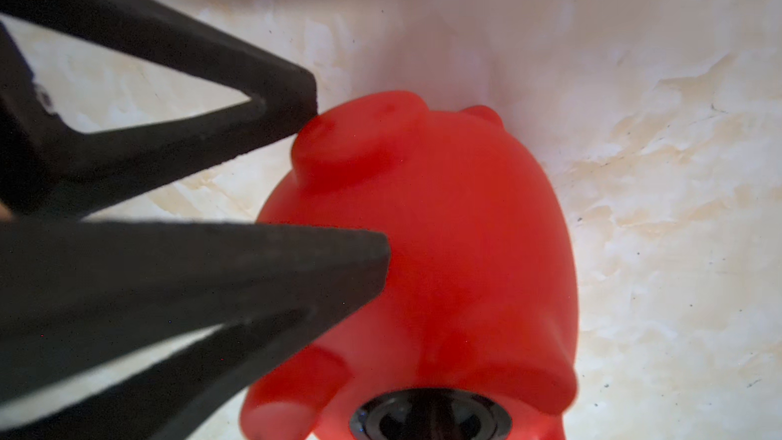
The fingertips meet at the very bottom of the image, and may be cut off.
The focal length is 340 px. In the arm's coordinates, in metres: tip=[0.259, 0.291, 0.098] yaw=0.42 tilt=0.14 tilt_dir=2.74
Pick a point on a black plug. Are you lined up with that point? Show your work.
Black plug: at (374, 421)
Going straight down, the gripper lands at: (449, 262)
Gap right in the picture ≈ -0.015 m
Gap up in the picture ≈ 0.005 m (measured in the arm's xy plane; from this camera angle, the point appears below the landing spot)
Picture right, in the arm's axes = (cos(yaw), sin(yaw)) = (cos(0.42), sin(0.42)) = (0.913, 0.408)
Picture up, in the arm's axes = (-sin(yaw), cos(yaw)) = (-0.408, 0.913)
Move = gap right × picture right + gap up × picture up = -0.015 × (0.913, 0.408) + 0.005 × (-0.408, 0.913) = (-0.016, -0.002) m
Goal = tip + move = (0.259, 0.291) + (-0.016, -0.002) = (0.243, 0.289) m
Length of the move = √((-0.016)² + (-0.002)²) = 0.016 m
Lined up (within 0.02 m)? 0.016 < 0.02, so yes
